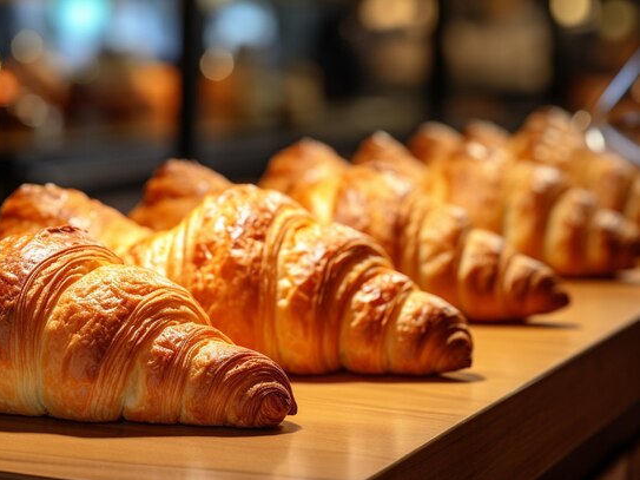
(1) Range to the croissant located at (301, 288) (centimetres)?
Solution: 59.6
